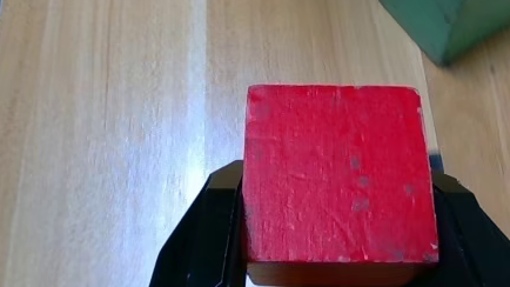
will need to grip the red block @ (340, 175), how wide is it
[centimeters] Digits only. 4.4
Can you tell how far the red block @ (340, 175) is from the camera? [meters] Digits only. 0.110
